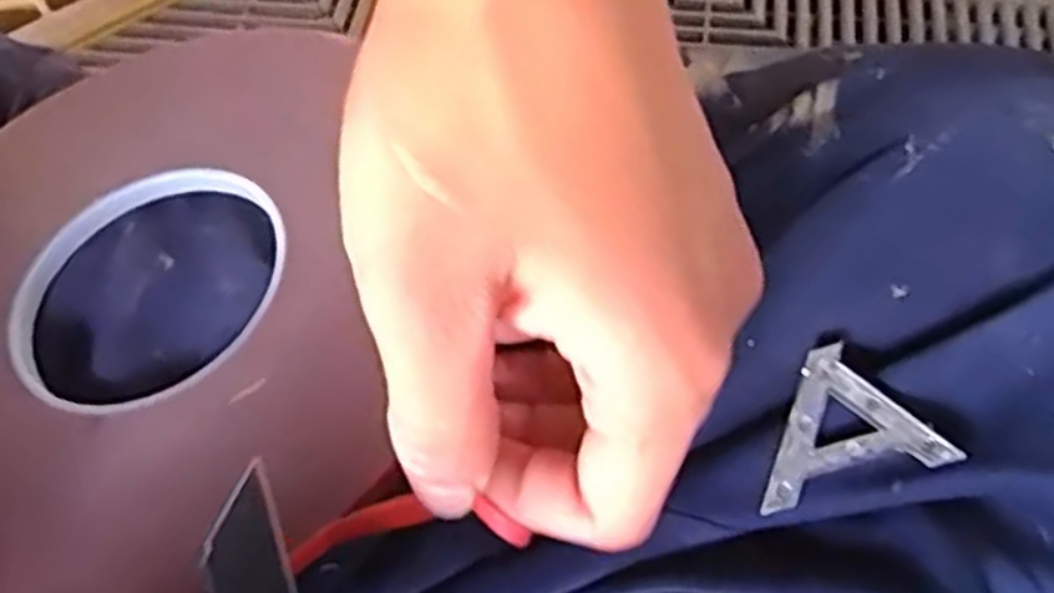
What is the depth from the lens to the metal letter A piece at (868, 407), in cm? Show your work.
Edges: (759, 513), (966, 454)
Physical size across the line of sight ≈ 5.2 cm
Size in pixels = √((966 − 759)² + (513 − 454)²) = 215 px
Focal length ≈ 990 px
Depth = focal length × physical size / size in pixels = 990 × 5.2 / 215 = 23.9 cm
